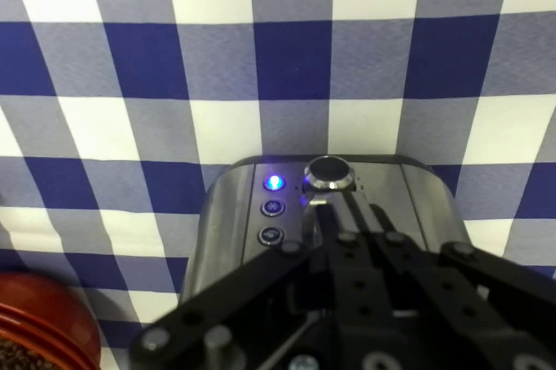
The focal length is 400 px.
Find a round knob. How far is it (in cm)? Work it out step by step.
Pixel: (328, 171)
Opposite edges: (304, 173), (354, 173)
Apparent span = 354 − 304 = 50 px
Physical span ≈ 2.4 cm
Distance from the camera = focal length × physical span ÷ apparent span = 400 × 2.4 ÷ 50 = 19.2 cm
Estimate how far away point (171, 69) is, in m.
0.226
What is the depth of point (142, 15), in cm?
21.1
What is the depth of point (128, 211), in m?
0.287
